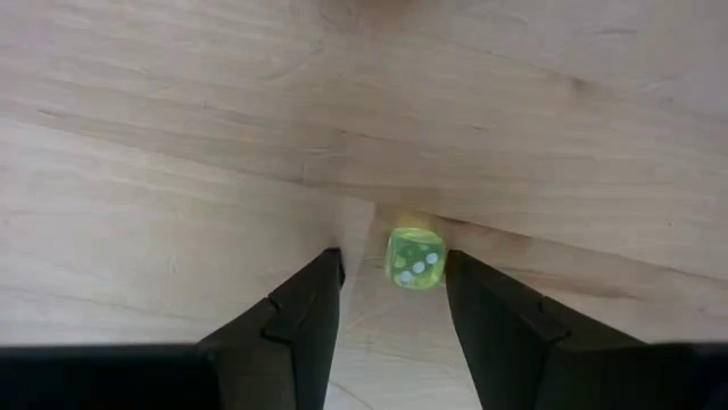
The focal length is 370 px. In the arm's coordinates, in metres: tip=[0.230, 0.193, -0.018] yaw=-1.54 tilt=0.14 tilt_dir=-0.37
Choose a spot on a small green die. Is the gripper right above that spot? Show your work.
Small green die: at (415, 256)
Going straight down, the gripper lands at: (398, 267)
Gap right in the image ≈ 0.003 m
Gap up in the image ≈ 0.007 m
Image right, in the arm's axes = (cos(yaw), sin(yaw)) = (cos(-1.54), sin(-1.54)) = (0.031, -1.000)
Image up, in the arm's axes = (-sin(yaw), cos(yaw)) = (1.000, 0.031)
Move = gap right × image right + gap up × image up = 0.003 × (0.031, -1.000) + 0.007 × (1.000, 0.031) = (0.007, -0.003) m
Target = tip + move = (0.230, 0.193) + (0.007, -0.003) = (0.237, 0.190) m
Length of the move = √(0.007² + (-0.003)²) = 0.008 m
Lined up (within 0.02 m)? 0.008 < 0.02, so yes
